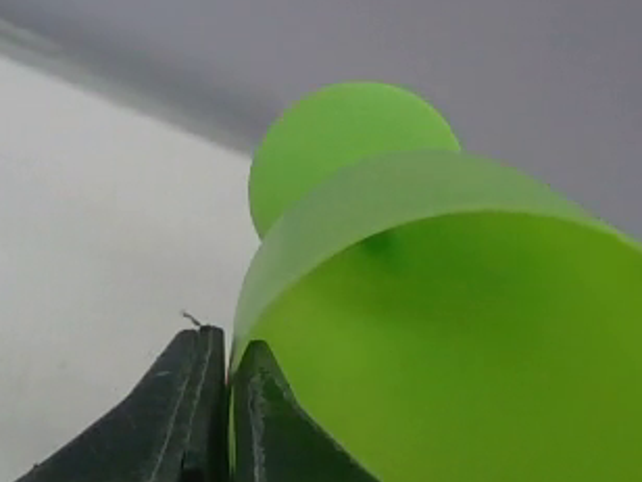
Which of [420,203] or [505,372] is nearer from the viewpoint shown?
[420,203]

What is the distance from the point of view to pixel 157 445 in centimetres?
9.0

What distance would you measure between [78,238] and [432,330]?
45.5cm

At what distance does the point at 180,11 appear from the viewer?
64.5 cm

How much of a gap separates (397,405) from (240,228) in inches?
19.55

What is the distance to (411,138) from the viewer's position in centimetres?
26.9

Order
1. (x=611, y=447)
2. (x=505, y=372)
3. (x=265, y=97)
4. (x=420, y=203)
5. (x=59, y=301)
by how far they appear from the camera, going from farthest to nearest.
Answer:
(x=265, y=97) > (x=59, y=301) > (x=505, y=372) > (x=611, y=447) > (x=420, y=203)

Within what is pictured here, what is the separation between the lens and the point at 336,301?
191 millimetres

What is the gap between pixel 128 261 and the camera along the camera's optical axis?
1.991 feet

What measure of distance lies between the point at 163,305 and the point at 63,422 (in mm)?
118

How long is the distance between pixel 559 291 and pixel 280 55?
1.732 feet

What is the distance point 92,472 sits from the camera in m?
0.082

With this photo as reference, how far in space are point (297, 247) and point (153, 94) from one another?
59.6 cm

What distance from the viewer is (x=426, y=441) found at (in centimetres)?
17.7

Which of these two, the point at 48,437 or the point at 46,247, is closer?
the point at 48,437

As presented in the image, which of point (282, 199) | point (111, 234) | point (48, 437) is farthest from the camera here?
point (111, 234)

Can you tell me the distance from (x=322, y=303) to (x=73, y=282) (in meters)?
0.429

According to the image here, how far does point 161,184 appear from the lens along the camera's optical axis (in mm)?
660

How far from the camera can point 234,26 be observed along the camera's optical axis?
65.0 cm

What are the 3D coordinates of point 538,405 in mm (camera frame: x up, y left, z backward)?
(-34, -45, -172)

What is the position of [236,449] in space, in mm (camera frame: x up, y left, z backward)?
(-24, 10, -94)

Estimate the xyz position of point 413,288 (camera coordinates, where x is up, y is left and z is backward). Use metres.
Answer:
(-0.011, -0.022, -0.196)

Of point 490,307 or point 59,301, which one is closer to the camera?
point 490,307
